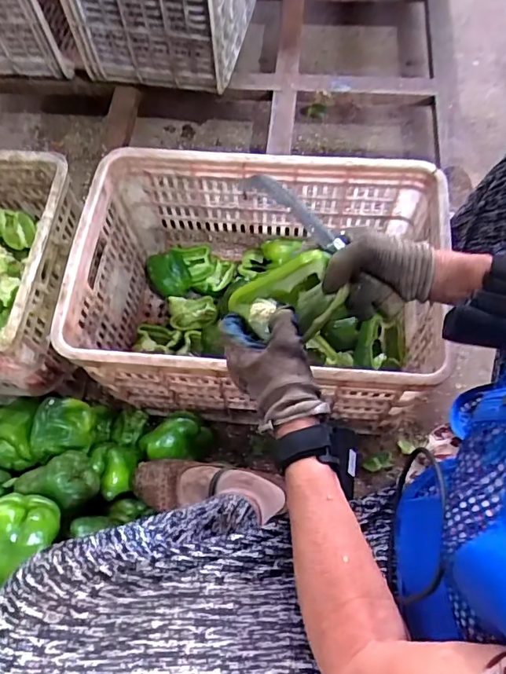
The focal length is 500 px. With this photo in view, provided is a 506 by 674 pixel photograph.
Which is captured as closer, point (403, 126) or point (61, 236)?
point (61, 236)

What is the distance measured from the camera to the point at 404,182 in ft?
2.58

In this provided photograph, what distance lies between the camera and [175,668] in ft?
1.16

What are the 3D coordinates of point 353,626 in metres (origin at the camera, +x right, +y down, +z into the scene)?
(0.070, 0.200, 0.347)

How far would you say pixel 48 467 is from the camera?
704 millimetres

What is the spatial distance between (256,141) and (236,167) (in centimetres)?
41.0

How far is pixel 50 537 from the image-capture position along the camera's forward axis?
642 mm

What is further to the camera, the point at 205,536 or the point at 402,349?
the point at 402,349

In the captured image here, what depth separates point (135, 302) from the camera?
3.090 feet

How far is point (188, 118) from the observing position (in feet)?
3.71

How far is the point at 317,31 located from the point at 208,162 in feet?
2.60

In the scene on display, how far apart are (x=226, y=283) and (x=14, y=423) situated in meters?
0.44

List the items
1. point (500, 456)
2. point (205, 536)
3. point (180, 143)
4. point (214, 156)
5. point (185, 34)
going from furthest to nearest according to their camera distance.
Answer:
point (180, 143) > point (185, 34) > point (214, 156) > point (205, 536) > point (500, 456)

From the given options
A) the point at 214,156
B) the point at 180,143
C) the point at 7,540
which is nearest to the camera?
the point at 7,540

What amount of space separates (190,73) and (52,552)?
2.995 ft

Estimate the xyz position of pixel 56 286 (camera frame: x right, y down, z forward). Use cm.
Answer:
(-32.3, -8.3, 82.8)

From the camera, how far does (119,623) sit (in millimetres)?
359

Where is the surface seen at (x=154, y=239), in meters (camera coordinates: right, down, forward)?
(-0.188, -0.187, 0.959)

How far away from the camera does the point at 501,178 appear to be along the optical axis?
0.61 metres

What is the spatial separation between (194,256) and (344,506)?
66.2 cm

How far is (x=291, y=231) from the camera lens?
91.7cm

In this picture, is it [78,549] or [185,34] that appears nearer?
[78,549]

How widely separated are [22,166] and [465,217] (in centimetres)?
67.8
